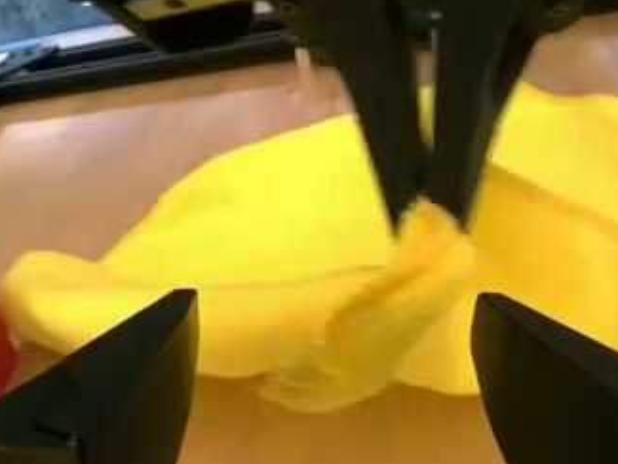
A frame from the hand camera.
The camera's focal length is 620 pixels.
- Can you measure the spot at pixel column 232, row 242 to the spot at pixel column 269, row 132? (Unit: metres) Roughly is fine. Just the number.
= 0.14
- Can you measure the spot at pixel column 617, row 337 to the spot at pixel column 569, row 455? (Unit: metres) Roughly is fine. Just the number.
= 0.18
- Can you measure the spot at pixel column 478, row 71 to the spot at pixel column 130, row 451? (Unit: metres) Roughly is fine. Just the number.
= 0.10
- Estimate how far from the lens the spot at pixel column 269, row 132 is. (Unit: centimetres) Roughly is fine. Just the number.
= 43
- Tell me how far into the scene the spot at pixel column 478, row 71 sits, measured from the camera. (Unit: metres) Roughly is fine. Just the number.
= 0.13
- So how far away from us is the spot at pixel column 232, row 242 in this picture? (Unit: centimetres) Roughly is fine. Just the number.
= 31
